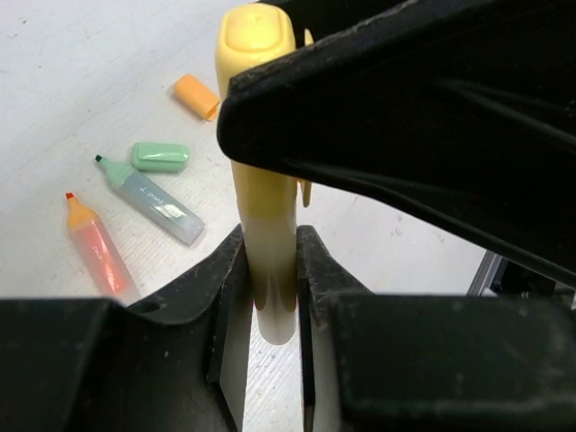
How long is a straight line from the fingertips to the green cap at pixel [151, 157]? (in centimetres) The distance separating the green cap at pixel [151, 157] from the fingertips is 21.9 centimeters.
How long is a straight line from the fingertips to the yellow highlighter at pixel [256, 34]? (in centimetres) The distance separating the yellow highlighter at pixel [256, 34] from the fingertips is 8.9 centimeters.
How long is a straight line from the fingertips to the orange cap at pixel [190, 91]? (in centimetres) The distance separating the orange cap at pixel [190, 91] from the fingertips is 25.4 centimeters.
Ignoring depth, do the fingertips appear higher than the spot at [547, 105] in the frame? No.
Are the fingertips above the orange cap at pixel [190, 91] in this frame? No.
